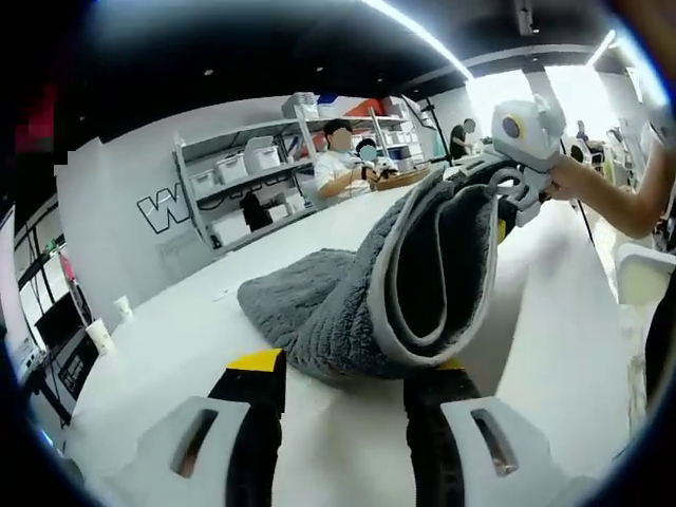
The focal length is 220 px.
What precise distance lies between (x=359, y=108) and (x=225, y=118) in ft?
8.867

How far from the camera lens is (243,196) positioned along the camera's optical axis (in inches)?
101.95

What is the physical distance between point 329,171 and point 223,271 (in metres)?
1.118

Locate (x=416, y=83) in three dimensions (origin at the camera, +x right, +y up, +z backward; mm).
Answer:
(1618, 3674, -3627)

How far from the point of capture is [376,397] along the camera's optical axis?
0.410 feet

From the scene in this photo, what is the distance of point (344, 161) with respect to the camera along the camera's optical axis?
1561mm

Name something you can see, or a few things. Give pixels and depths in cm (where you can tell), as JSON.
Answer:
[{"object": "towel", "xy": [349, 296]}, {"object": "white table", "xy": [158, 338], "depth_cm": 30.3}]

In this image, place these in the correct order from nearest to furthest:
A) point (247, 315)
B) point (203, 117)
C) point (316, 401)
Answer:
point (316, 401)
point (247, 315)
point (203, 117)

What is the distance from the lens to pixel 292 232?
2.901ft

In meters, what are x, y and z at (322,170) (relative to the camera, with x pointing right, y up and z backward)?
(-0.140, 0.595, -1.531)

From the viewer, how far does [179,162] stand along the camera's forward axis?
5.055ft

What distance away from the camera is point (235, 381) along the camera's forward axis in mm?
69

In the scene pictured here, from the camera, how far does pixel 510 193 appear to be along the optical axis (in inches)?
6.43

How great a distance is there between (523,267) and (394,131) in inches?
172.79

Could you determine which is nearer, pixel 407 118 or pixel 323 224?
pixel 323 224

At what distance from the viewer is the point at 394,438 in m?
0.091

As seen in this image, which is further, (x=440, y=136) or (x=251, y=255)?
(x=440, y=136)

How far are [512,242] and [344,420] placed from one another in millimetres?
286
